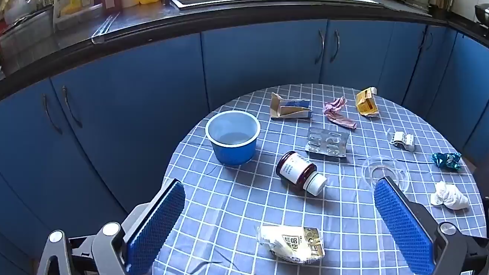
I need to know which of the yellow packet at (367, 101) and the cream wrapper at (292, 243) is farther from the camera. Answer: yellow packet
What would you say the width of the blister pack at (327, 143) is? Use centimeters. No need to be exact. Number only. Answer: 5
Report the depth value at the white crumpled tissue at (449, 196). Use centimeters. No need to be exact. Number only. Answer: 29
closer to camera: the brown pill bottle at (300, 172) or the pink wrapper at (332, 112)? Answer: brown pill bottle
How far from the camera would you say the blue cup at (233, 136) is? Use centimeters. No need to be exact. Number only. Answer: 40
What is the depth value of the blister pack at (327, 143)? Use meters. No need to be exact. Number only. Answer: 0.41
